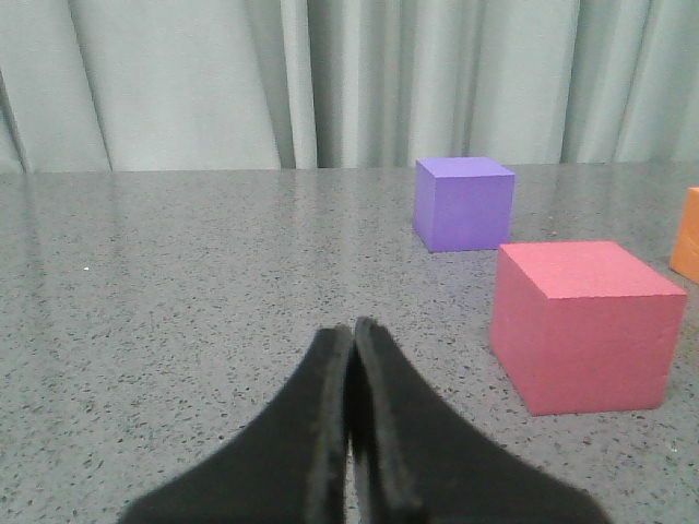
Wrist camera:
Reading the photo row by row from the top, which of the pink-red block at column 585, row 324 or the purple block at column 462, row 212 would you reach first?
The purple block.
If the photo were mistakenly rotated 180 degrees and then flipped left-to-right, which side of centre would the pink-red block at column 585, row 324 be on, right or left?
Right.
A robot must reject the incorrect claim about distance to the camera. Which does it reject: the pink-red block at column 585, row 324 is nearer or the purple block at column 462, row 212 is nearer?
The purple block is nearer.
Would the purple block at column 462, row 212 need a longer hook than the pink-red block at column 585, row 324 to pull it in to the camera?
Yes.
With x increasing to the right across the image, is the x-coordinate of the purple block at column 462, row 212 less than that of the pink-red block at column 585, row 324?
Yes.
